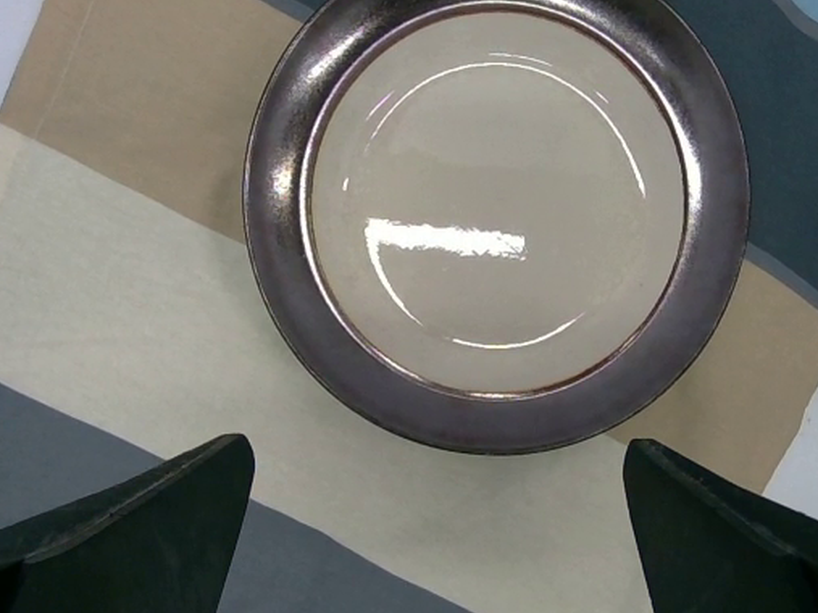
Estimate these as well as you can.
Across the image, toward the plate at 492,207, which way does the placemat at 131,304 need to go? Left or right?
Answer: right
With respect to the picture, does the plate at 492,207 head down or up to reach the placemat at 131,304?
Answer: down
